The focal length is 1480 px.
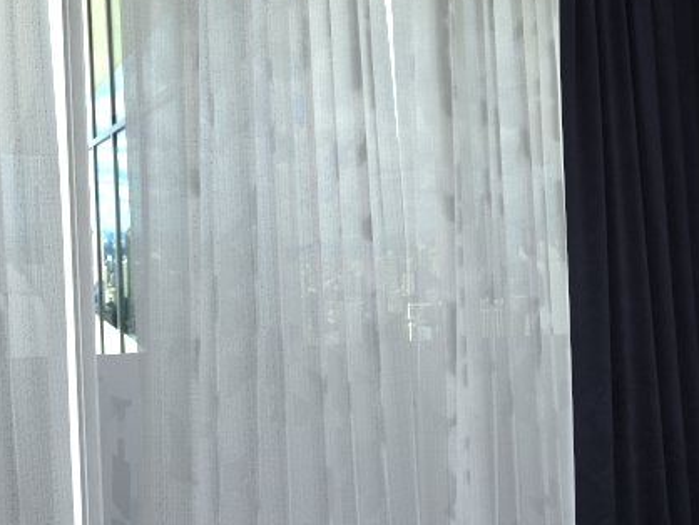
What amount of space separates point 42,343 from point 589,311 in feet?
7.89

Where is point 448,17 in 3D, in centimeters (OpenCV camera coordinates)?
(34, -83, 497)

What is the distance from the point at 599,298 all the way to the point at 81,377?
2282 millimetres

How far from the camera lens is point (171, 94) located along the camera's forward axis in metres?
4.10

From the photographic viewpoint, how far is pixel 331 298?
452cm

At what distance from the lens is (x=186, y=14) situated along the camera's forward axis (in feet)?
13.4

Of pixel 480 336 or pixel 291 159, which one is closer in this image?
pixel 291 159

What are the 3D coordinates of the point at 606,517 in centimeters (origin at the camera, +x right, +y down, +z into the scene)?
(96, 95, 545)

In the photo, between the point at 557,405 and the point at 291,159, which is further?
the point at 557,405

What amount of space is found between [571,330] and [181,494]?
1938mm

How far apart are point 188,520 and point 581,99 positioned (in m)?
2.48

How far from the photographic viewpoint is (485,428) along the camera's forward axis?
4.99 meters

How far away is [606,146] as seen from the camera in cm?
570

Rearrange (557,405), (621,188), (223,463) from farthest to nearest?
(621,188)
(557,405)
(223,463)

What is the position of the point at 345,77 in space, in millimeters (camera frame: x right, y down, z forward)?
(-10, -575, 4620)

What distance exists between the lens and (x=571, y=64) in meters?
5.54

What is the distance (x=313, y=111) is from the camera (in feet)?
14.6

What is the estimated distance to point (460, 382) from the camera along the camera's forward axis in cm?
493

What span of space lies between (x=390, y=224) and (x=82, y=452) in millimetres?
1304

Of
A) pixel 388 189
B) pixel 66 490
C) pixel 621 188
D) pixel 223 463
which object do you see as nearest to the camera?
pixel 66 490

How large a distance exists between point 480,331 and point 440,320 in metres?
0.23

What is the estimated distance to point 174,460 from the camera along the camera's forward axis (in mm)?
4000
